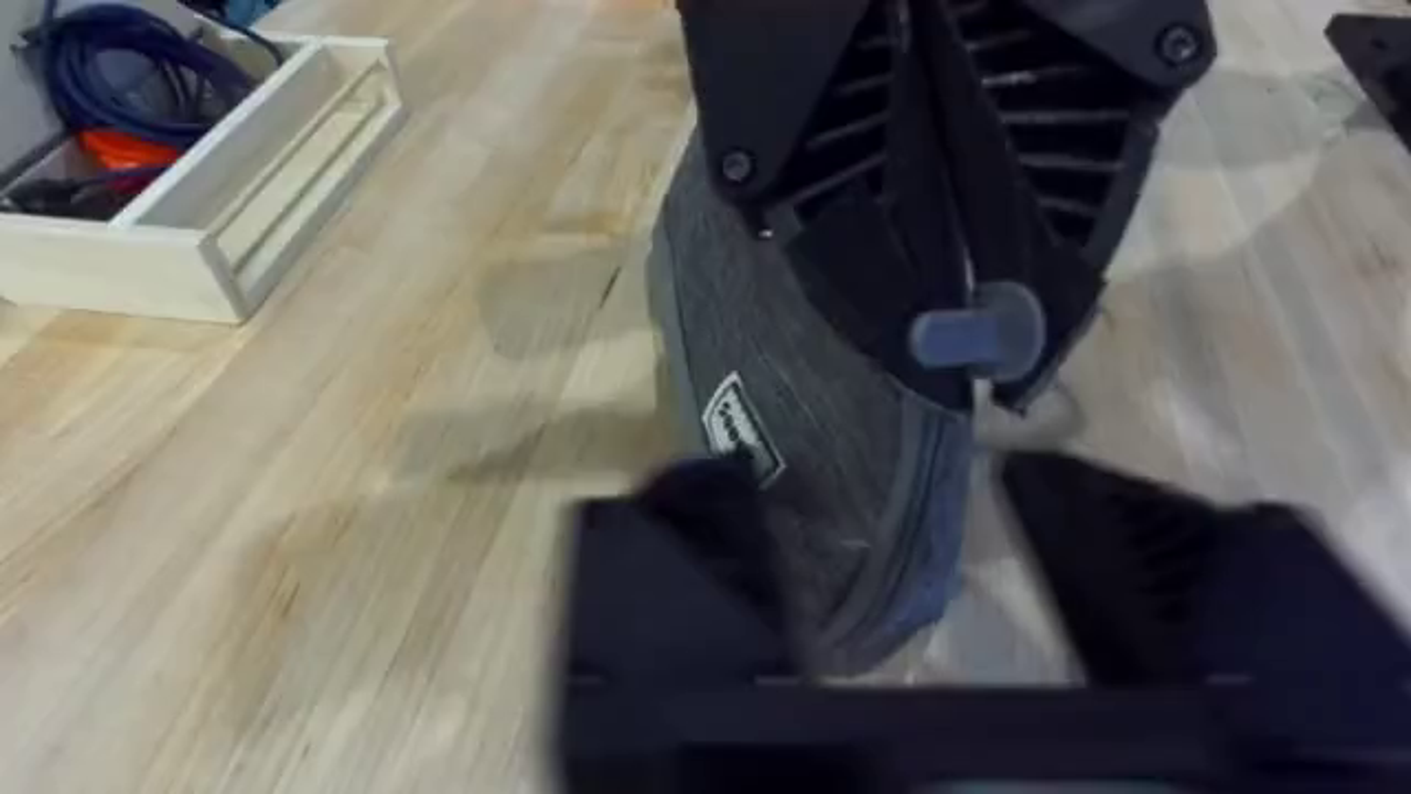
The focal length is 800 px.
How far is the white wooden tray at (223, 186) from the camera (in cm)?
38.9
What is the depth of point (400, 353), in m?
0.324
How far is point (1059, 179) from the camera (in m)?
0.144
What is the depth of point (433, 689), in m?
0.231
